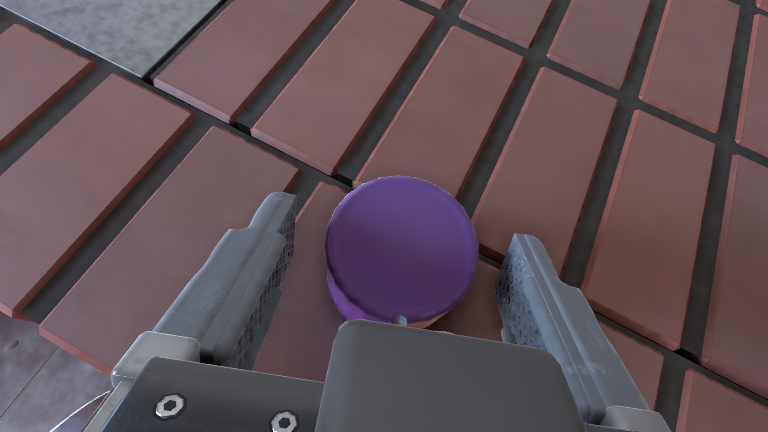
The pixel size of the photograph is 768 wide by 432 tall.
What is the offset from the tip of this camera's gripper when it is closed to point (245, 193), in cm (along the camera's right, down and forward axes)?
(-7.2, -2.2, 3.1)

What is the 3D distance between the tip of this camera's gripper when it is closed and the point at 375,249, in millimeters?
17

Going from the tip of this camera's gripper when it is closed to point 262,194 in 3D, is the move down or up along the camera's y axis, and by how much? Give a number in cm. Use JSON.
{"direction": "up", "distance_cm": 2.1}

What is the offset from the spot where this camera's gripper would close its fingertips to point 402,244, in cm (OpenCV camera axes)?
(0.0, -0.1, -1.3)

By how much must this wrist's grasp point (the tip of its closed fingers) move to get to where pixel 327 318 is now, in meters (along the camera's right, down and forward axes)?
(-0.030, 0.033, 0.013)

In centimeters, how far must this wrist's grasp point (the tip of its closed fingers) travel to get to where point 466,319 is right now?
5.0

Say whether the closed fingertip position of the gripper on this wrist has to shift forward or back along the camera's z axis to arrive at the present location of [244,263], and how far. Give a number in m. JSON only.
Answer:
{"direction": "back", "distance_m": 0.049}

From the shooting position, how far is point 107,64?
8.34 inches

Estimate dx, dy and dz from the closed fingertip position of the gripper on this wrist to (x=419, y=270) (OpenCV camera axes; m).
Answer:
(0.006, 0.008, -0.016)

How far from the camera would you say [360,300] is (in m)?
0.135

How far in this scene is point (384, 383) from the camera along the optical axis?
0.153 ft

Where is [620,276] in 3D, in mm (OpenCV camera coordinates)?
(113, 29, 192)

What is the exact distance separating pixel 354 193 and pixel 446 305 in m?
0.053

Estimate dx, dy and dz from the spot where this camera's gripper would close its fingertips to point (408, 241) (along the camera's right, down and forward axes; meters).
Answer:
(0.003, -0.002, -0.012)

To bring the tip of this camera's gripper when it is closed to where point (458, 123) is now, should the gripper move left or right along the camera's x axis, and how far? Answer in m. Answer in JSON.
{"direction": "right", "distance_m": 0.034}

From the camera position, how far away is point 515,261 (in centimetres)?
14.6

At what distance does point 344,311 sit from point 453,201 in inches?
2.45

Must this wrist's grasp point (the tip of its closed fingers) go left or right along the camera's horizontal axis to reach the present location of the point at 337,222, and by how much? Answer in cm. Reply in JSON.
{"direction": "left", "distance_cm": 2.3}

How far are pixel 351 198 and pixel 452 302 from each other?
52 millimetres

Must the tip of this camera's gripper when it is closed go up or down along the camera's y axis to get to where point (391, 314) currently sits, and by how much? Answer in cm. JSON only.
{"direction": "down", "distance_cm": 2.2}
